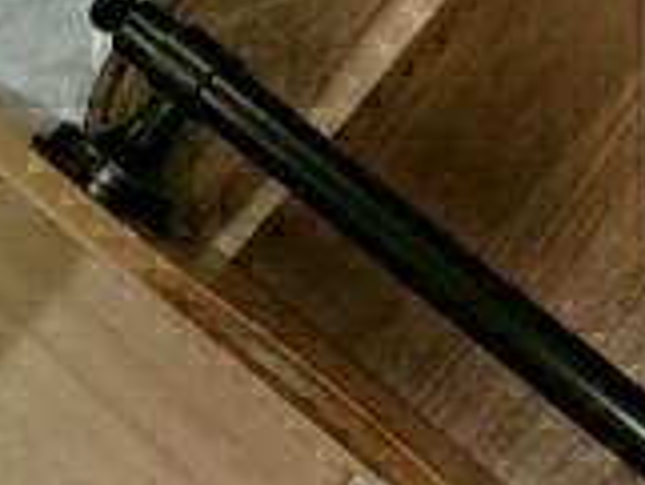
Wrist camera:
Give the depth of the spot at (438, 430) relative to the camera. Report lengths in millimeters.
Roughly 453 millimeters from the viewpoint.

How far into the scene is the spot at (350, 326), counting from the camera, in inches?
Roughly 18.4 inches.

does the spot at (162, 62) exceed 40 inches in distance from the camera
no

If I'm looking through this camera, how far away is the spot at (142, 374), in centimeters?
I'd estimate 47.2 centimeters.

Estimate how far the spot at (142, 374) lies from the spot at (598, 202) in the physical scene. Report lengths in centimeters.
Around 18.0 centimeters, point to point.

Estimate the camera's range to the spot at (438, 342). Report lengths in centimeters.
About 45.7 centimeters.

